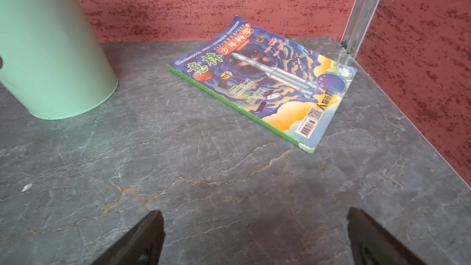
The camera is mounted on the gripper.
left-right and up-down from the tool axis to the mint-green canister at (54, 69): 219 mm left, 31 mm up
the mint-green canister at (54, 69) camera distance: 211 mm
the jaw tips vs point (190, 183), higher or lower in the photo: lower
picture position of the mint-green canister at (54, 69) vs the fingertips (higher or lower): higher
